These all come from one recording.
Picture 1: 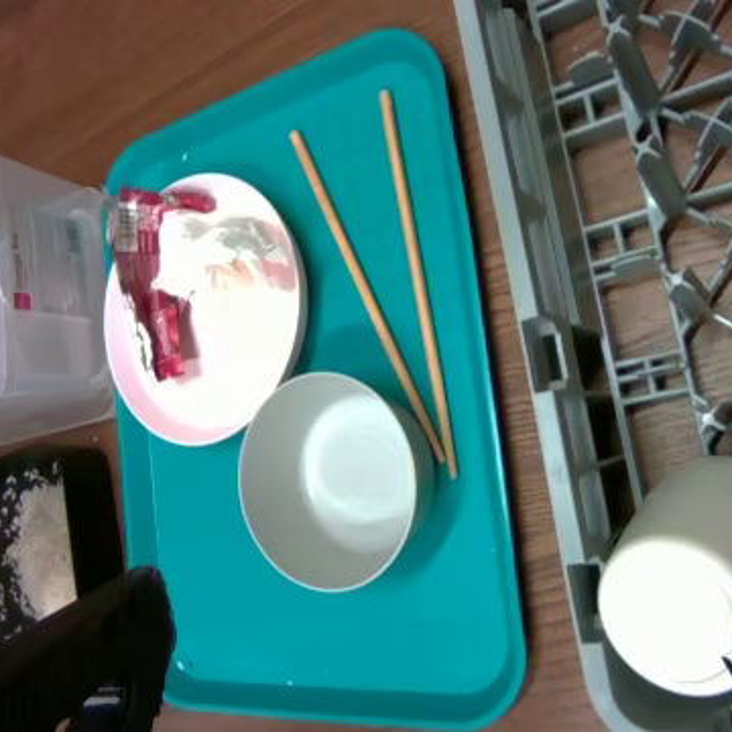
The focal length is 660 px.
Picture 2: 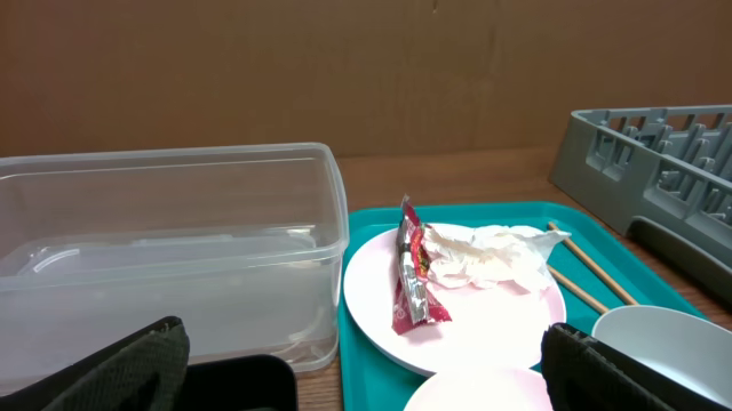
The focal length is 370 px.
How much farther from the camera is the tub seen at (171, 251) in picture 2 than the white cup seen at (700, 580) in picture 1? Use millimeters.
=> 171 millimeters.
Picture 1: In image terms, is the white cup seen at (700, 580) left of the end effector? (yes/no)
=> No.
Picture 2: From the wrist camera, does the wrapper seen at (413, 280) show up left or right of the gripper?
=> Right.
